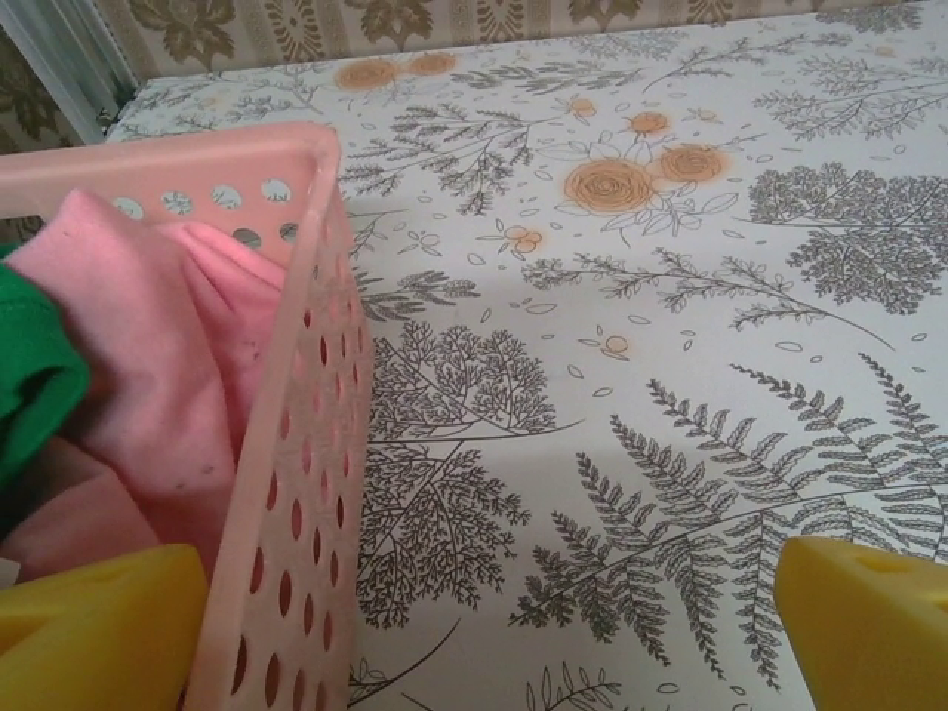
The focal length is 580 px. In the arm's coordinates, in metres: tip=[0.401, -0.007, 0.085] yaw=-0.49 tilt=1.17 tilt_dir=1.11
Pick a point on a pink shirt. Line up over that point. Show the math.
Pink shirt: pixel (165, 341)
Where the gripper would land: (511, 668)
Error right in the picture ~ -0.080 m
Error up in the picture ~ 0.061 m
Picture right, in the arm's axes = (cos(yaw), sin(yaw)) = (cos(-0.49), sin(-0.49)) = (0.882, -0.471)
Picture up, in the arm's axes = (-sin(yaw), cos(yaw)) = (0.471, 0.882)
Move = error right * picture right + error up * picture up = -0.080 * (0.882, -0.471) + 0.061 * (0.471, 0.882) = (-0.042, 0.091) m
Goal = tip + move = (0.401, -0.007) + (-0.042, 0.091) = (0.359, 0.084) m
Distance to move = sqrt((-0.042)**2 + 0.091**2) = 0.100 m
Lined up to begin with (within 0.02 m)? 0.100 >= 0.02, so no
